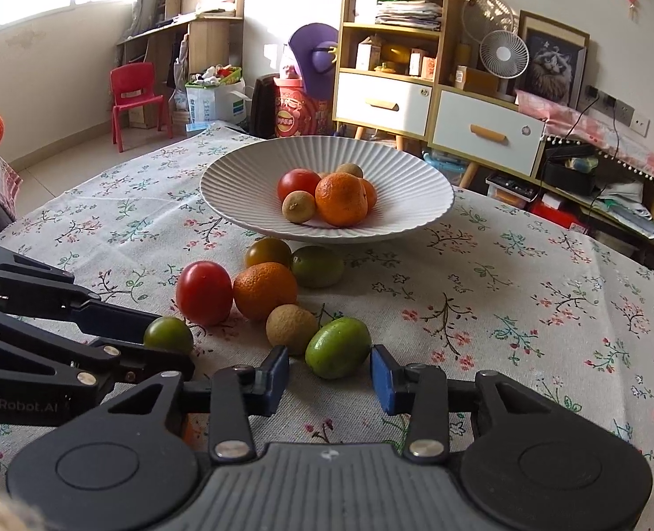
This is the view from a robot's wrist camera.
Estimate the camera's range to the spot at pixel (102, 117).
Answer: approximately 1.827 metres
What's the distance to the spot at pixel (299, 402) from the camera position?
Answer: approximately 0.146 metres
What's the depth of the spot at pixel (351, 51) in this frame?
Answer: approximately 1.062 metres
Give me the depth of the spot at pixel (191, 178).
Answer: approximately 0.339 metres
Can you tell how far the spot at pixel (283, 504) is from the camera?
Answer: approximately 0.040 metres
